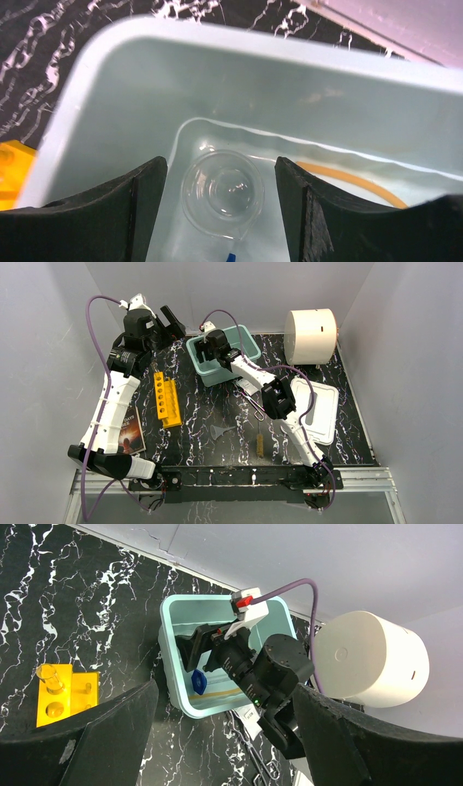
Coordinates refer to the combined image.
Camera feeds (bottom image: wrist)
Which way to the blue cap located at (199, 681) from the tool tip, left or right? I'm going with left.
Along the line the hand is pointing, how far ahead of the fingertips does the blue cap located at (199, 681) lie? 20.6 cm forward.
